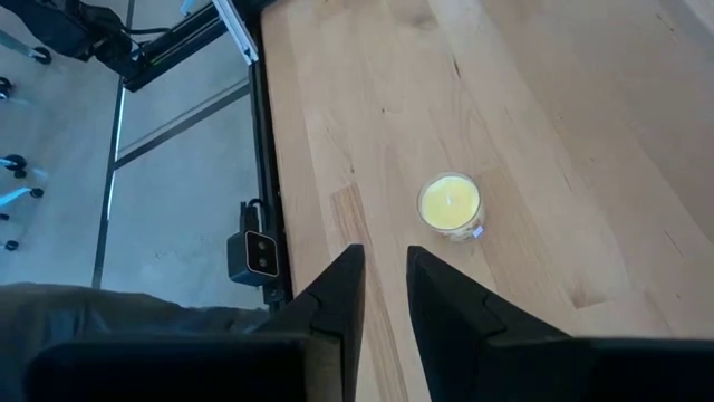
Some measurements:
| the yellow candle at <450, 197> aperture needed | 5.0 cm |
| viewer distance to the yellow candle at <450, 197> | 29.6 cm |
